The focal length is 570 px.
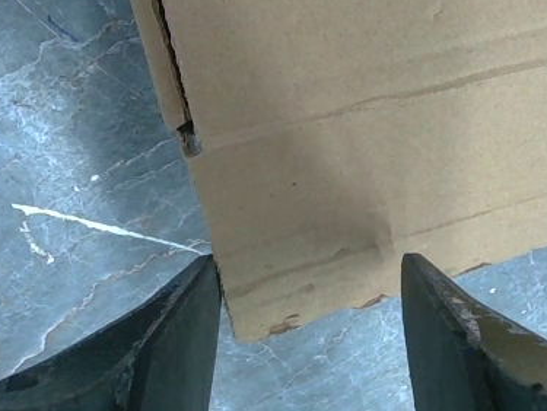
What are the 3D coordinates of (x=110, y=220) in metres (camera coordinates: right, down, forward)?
(-0.058, 0.005, 0.207)

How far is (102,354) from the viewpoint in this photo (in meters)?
0.088

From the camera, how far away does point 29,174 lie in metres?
0.194

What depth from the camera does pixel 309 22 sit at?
122mm

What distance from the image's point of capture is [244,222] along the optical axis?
0.140 m

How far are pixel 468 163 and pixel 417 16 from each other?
1.74 inches

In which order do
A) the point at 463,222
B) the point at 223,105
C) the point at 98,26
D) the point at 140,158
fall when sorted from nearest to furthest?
the point at 223,105 → the point at 463,222 → the point at 98,26 → the point at 140,158

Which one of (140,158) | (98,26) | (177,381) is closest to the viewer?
(177,381)

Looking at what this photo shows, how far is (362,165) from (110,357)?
79 mm

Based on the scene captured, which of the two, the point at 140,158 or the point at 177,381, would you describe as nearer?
the point at 177,381

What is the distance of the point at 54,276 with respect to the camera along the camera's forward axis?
8.30 inches

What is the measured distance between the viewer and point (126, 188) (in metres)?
0.203

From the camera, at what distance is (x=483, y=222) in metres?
0.161

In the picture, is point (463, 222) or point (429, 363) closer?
point (429, 363)

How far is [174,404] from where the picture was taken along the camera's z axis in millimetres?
100

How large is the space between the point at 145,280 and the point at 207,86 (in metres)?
0.116

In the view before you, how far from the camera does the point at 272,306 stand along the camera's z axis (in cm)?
14.9

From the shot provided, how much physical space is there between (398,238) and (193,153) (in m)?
0.063

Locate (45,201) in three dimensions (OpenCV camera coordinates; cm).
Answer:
(-7.7, -0.1, 19.9)

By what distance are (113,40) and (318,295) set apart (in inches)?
4.07

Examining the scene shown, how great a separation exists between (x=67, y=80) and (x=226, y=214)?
0.272ft

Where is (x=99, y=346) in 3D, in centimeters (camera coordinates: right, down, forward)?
(-2.7, 2.2, 9.2)

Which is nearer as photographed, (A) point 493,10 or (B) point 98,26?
(A) point 493,10
